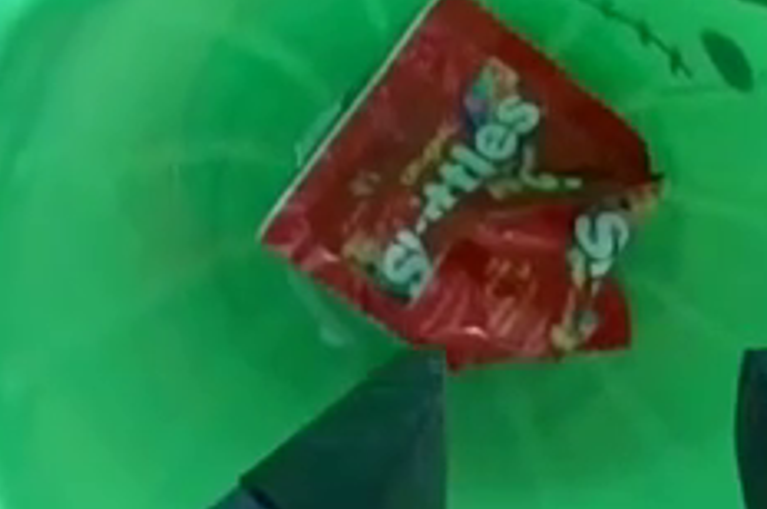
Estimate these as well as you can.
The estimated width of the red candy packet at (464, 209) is 8.5 cm.
